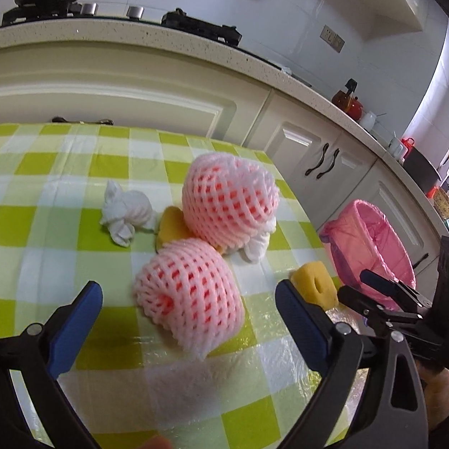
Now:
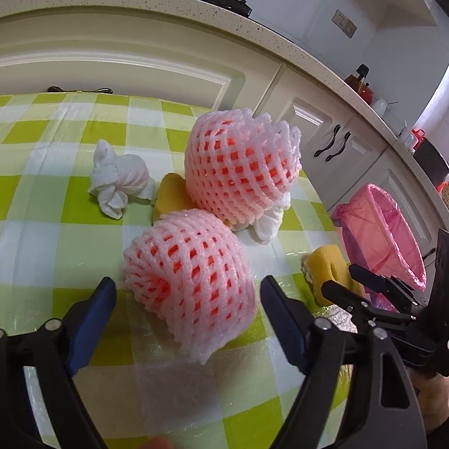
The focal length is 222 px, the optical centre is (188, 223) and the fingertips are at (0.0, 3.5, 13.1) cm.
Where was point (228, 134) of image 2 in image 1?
[216, 180]
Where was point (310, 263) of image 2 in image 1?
[296, 278]
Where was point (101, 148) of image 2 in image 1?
[111, 187]
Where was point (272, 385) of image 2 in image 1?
[265, 386]
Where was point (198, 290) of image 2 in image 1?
[195, 303]
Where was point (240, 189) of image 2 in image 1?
[227, 223]
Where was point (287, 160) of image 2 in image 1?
[264, 200]
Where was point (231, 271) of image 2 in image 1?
[220, 288]
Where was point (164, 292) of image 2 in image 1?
[169, 306]
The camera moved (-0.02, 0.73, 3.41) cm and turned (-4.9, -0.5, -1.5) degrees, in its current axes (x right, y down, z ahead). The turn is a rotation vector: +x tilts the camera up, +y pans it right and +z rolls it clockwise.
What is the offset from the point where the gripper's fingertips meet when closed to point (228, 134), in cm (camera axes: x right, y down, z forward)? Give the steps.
Same point in image 1: (216, 180)
Lens distortion: too large to triangulate
Estimated depth ≈ 12.0 cm
Right of the camera ≈ 2.3 cm
Down from the camera ≈ -5.2 cm
From the fingertips = (right, down, depth) − fingertips = (2.3, -5.2, 12.0) − (0.0, 3.5, 13.1) = (2.3, -8.7, -1.1) cm
Between the fingers? no
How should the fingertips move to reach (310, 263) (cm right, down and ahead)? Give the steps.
Same point in image 1: (296, 278)
Lens distortion: too large to triangulate
Estimated depth ≈ 21.4 cm
Right of the camera ≈ 13.3 cm
Down from the camera ≈ 4.4 cm
From the fingertips = (right, down, depth) − fingertips = (13.3, 4.4, 21.4) − (0.0, 3.5, 13.1) = (13.3, 0.9, 8.3) cm
Between the fingers? no
